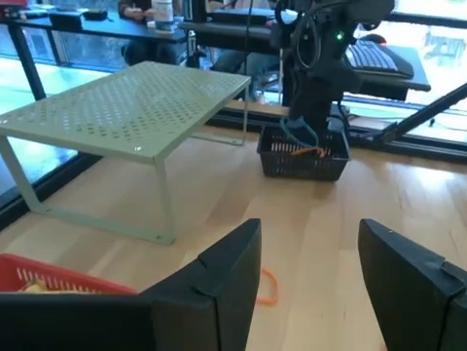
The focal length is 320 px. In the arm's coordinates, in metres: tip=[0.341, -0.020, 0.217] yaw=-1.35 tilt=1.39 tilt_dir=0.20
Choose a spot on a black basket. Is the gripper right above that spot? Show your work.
Black basket: at (306, 166)
Going straight down, the gripper lands: below the picture
Gap right in the picture ~ 0.052 m
Gap up in the picture ~ 0.381 m
Picture right, in the arm's axes = (cos(yaw), sin(yaw)) = (cos(-1.35), sin(-1.35)) = (0.219, -0.976)
Picture up, in the arm's axes = (-sin(yaw), cos(yaw)) = (0.976, 0.219)
Move = gap right * picture right + gap up * picture up = 0.052 * (0.219, -0.976) + 0.381 * (0.976, 0.219) = (0.383, 0.033) m
New position = tip + move = (0.341, -0.020) + (0.383, 0.033) = (0.724, 0.013) m
Distance to move = sqrt(0.383**2 + 0.033**2) = 0.384 m
Lined up (within 0.02 m)? 0.384 >= 0.02, so no
